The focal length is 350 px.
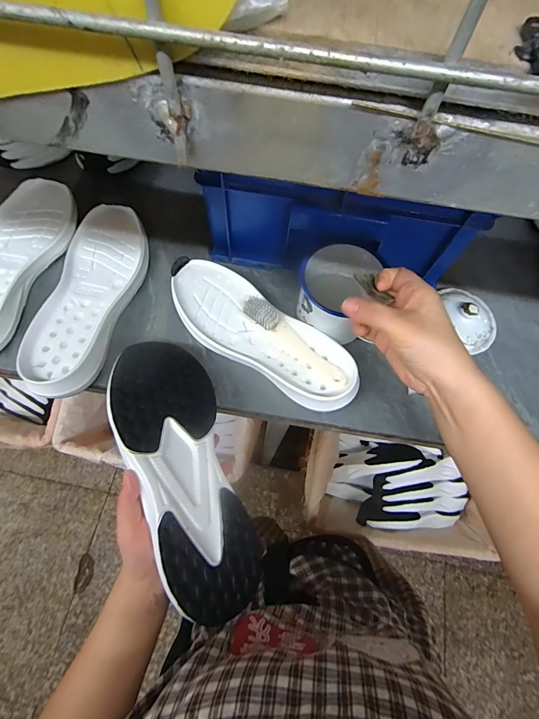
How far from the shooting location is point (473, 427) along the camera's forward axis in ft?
0.927

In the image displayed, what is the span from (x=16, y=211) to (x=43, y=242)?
68 mm

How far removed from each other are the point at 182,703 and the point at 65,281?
47.3 cm

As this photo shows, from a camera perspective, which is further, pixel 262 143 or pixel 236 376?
pixel 236 376

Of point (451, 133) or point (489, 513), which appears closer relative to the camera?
point (451, 133)

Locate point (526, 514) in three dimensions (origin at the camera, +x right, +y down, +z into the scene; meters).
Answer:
(0.193, 0.116, 0.266)

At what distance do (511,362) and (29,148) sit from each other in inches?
30.91

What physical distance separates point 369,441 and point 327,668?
835 millimetres

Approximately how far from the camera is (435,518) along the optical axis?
0.883m

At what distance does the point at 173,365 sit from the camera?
1.341 ft

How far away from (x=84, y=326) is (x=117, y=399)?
0.158m

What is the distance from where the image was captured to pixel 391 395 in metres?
0.471

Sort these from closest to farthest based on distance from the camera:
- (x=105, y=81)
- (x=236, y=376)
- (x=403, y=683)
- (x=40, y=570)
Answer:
(x=105, y=81)
(x=403, y=683)
(x=236, y=376)
(x=40, y=570)

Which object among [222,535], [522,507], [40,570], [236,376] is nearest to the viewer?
[522,507]

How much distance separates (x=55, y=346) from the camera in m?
0.447

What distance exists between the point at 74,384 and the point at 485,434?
0.436 metres

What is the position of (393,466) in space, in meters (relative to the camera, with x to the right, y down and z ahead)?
(0.316, 0.274, 0.904)

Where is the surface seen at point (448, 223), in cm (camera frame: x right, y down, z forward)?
(19.7, -15.0, 39.1)

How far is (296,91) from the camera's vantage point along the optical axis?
93mm

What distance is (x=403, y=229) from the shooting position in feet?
1.321

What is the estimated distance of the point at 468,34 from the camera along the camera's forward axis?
0.242 feet

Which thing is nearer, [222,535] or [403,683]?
[403,683]

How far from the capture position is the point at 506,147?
0.097m
